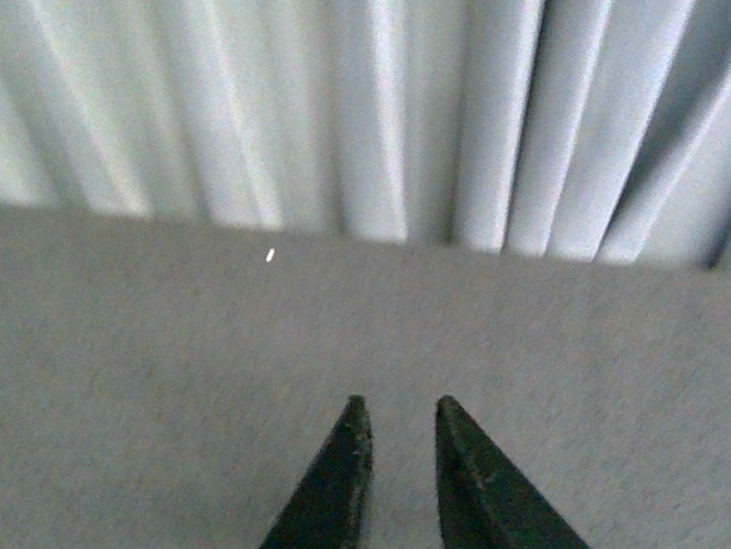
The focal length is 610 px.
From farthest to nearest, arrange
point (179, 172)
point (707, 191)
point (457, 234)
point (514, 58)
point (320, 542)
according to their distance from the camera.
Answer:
point (179, 172) > point (457, 234) > point (707, 191) > point (514, 58) > point (320, 542)

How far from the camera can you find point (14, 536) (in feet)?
1.181

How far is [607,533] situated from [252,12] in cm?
42.7

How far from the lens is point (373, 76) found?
1.416 ft

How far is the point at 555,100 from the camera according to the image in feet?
1.340

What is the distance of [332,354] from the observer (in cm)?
48.4

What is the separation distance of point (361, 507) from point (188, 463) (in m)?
0.361

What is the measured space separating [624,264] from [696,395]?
0.146m

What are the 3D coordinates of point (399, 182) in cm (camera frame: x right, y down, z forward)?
(2.8, -7.7, 50.9)

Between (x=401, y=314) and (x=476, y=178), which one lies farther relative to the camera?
(x=401, y=314)

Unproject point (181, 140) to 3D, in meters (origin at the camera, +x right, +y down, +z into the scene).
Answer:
(-0.163, -0.119, 0.530)

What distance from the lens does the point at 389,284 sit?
1.786 feet

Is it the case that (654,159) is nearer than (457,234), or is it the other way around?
(654,159)

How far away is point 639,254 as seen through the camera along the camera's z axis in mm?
486

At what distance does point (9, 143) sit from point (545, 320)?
53.2 cm

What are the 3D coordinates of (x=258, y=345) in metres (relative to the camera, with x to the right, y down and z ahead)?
(-0.088, 0.058, 0.496)

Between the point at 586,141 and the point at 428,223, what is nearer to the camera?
the point at 586,141

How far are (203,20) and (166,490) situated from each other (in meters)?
0.332

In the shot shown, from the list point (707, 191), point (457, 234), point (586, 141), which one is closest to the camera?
point (586, 141)

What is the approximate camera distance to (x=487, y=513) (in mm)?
71

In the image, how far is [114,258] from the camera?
1.969ft

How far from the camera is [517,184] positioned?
476mm

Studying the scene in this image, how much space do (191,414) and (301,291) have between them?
157 millimetres
